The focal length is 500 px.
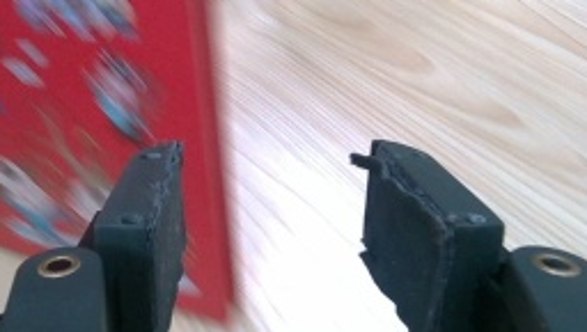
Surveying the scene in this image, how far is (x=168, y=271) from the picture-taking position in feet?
0.26

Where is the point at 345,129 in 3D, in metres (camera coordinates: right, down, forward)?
(0.024, -0.018, 0.244)

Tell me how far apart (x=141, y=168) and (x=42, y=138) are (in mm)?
103

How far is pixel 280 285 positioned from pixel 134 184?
13.6 cm

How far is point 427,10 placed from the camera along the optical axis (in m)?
0.28

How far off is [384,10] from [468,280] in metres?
0.23

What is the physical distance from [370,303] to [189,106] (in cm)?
11.1

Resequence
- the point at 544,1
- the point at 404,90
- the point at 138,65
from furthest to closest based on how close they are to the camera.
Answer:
the point at 544,1 → the point at 404,90 → the point at 138,65

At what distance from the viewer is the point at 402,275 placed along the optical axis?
86 millimetres

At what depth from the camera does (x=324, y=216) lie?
221mm

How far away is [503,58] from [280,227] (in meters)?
0.14

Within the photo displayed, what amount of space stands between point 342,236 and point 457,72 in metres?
0.11

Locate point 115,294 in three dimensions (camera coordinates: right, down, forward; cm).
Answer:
(-2.6, 1.8, 6.9)

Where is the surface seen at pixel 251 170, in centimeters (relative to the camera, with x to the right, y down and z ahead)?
(-2.1, 0.2, 23.6)

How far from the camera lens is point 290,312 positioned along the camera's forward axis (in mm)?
200

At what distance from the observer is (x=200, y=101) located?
135mm

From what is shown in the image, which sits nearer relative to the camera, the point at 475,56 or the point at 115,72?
the point at 115,72

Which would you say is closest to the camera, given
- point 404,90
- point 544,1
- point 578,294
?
point 578,294

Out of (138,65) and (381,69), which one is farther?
(381,69)

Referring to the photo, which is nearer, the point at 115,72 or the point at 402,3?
the point at 115,72

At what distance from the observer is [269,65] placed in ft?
0.89

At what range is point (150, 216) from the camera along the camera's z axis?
71mm

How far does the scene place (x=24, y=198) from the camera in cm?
19.3
